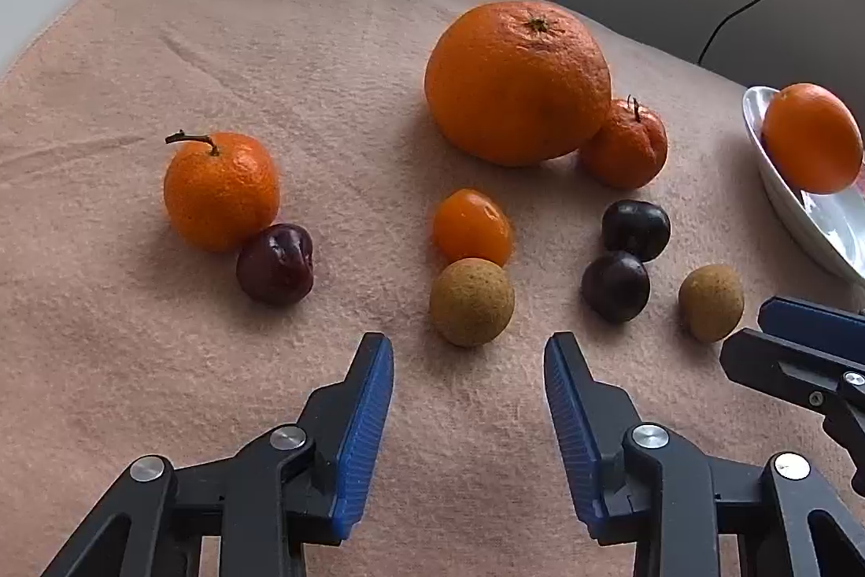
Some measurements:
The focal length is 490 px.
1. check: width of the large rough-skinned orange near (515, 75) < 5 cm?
no
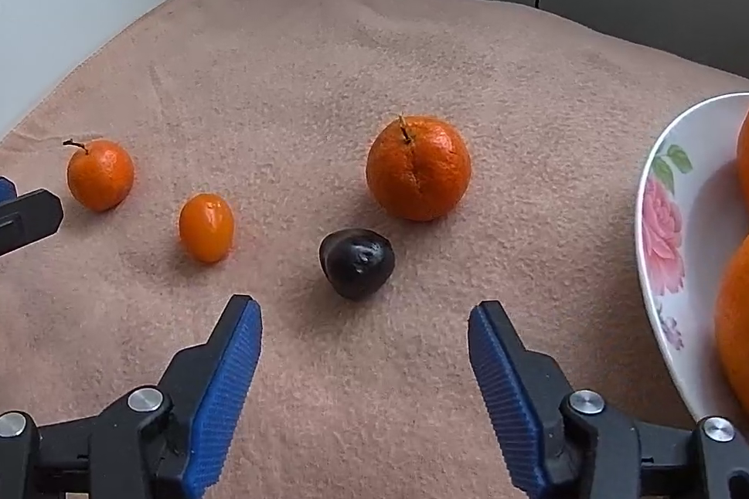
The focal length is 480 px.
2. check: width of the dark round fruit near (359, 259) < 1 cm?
no
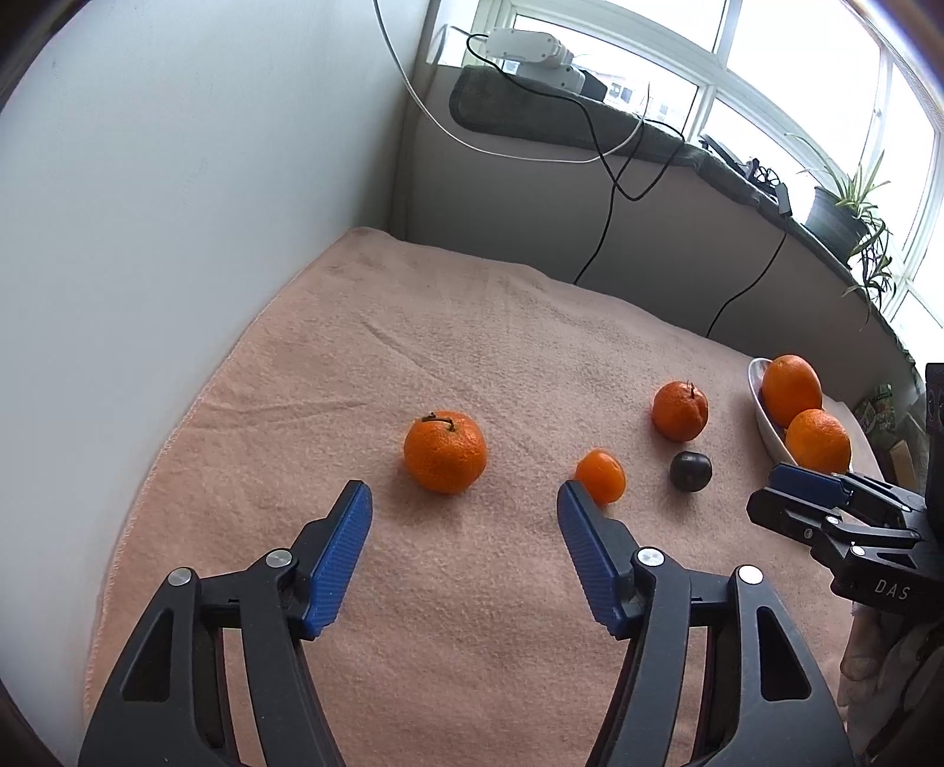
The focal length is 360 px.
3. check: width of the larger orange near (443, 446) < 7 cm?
yes
